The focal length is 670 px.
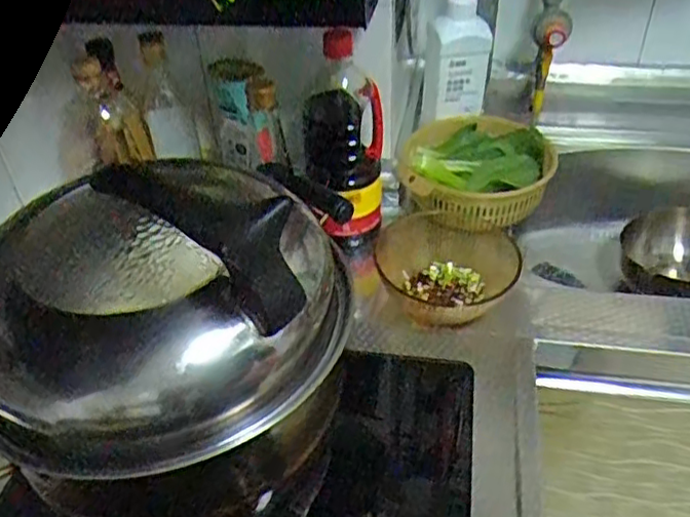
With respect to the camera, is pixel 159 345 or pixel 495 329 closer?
pixel 159 345

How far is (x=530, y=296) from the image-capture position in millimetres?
818

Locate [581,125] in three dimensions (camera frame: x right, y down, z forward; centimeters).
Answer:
(41.7, -23.4, 117.9)

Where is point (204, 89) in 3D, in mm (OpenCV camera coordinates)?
(-184, -221, 877)

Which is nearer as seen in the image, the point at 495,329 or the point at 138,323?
the point at 138,323

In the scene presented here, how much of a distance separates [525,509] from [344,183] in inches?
17.43

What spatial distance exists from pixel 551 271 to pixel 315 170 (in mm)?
483

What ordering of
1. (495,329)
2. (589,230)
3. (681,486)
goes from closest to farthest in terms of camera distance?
1. (495,329)
2. (681,486)
3. (589,230)

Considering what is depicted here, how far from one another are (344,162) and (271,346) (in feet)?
1.40

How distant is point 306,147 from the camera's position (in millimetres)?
851

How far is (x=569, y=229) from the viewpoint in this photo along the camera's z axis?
1.14m

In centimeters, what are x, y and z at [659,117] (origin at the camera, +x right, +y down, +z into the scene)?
(54.9, -24.6, 116.7)

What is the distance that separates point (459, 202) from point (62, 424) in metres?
0.61

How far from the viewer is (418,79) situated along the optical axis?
3.448 ft

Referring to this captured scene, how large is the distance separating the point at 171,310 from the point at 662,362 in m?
0.59

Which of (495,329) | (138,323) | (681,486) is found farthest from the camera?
(681,486)

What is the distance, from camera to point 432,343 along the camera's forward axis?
2.506ft

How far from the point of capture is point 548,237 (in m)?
1.14

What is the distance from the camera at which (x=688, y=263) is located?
1111 mm

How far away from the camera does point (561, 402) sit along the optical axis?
85.6 centimetres

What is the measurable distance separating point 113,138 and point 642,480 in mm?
850

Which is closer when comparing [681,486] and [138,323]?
[138,323]

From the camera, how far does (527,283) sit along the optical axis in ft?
2.76
